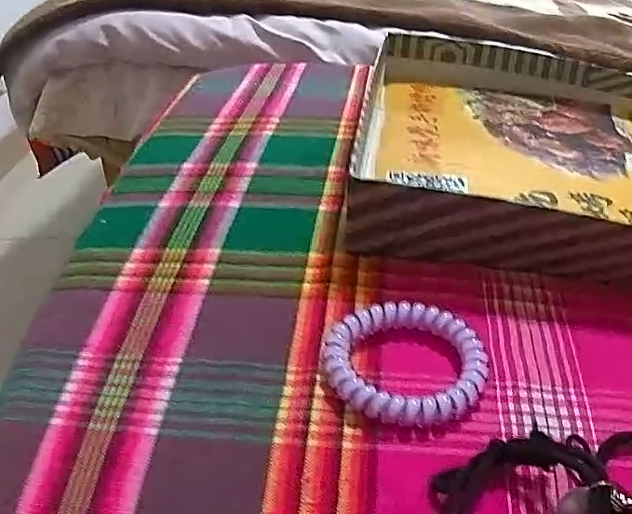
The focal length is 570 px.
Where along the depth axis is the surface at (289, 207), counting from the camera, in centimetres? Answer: 26.6 cm
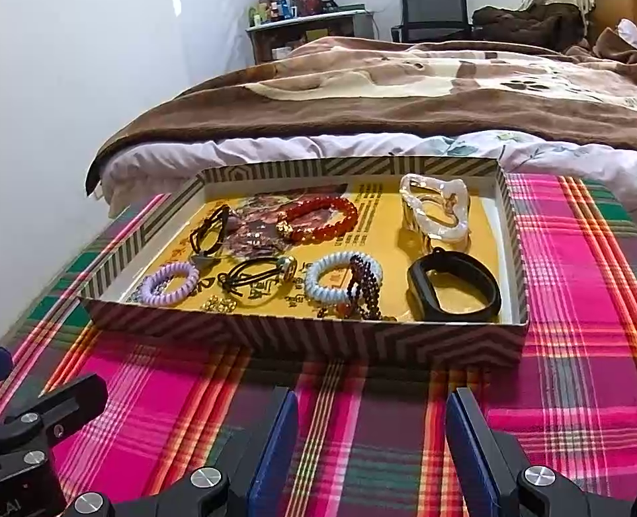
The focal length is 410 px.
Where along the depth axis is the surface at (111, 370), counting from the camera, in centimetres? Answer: 26.4 cm
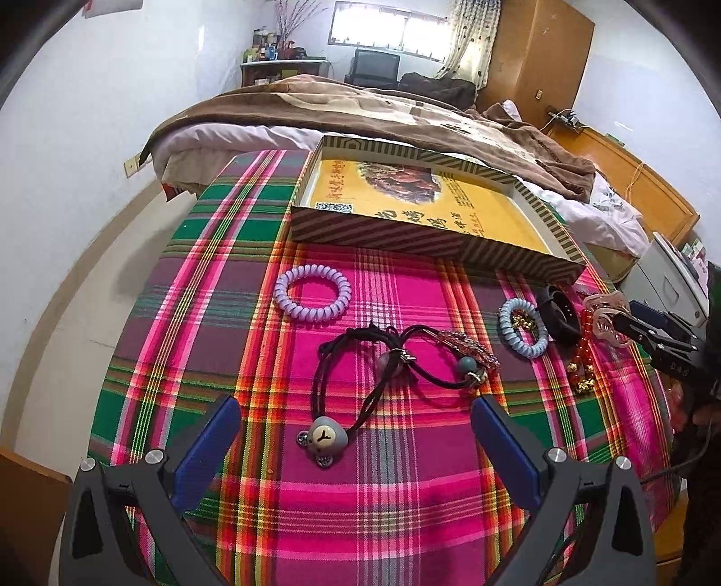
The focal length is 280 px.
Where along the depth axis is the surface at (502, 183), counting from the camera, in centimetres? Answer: 38.6 cm
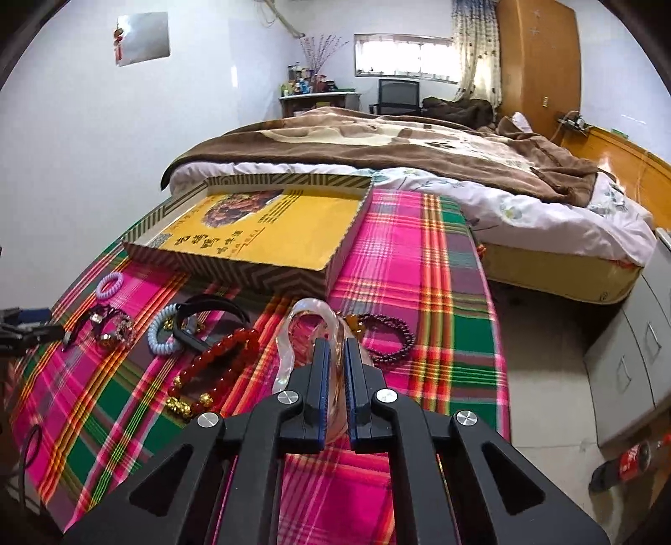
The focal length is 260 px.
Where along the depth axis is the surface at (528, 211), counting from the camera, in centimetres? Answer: 50.7 cm
